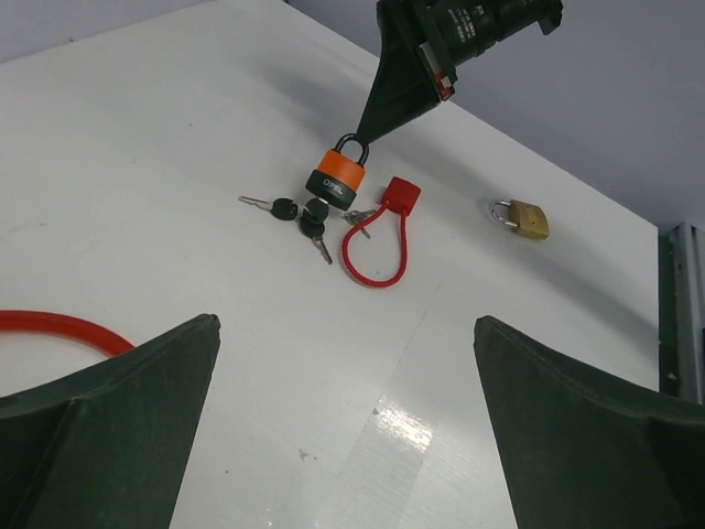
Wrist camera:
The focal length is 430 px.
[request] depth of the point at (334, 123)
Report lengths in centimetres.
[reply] 51 centimetres
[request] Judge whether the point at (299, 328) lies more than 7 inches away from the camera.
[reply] yep
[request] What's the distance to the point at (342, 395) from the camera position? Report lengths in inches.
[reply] 12 inches
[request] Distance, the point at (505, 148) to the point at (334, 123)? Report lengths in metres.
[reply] 0.25 metres
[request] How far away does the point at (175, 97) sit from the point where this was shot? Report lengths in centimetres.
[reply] 45 centimetres
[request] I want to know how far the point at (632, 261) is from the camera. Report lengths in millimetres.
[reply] 533 millimetres
